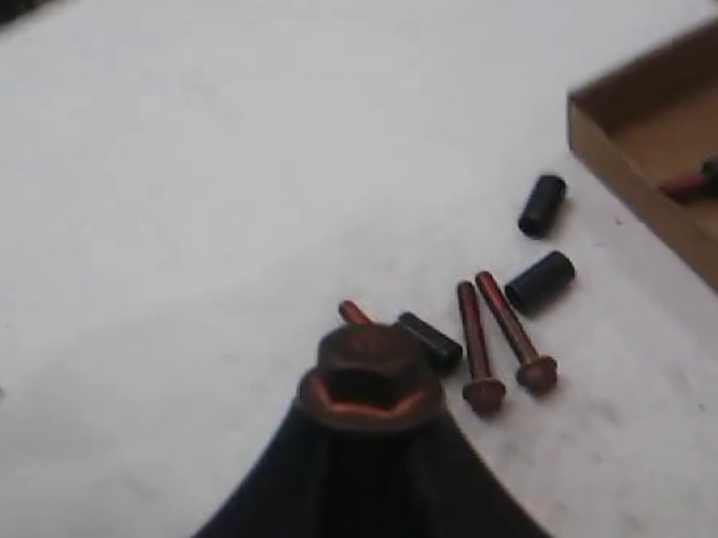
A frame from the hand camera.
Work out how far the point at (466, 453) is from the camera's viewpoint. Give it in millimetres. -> 97 mm
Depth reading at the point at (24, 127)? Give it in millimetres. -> 562 mm
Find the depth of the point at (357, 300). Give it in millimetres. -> 422 mm
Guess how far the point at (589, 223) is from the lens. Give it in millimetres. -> 423 mm
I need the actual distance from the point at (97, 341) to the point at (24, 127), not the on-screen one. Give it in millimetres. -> 212 mm
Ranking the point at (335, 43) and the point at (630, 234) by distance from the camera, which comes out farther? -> the point at (335, 43)
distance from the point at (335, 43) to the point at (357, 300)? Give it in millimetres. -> 225 mm
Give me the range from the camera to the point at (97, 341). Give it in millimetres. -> 438 mm
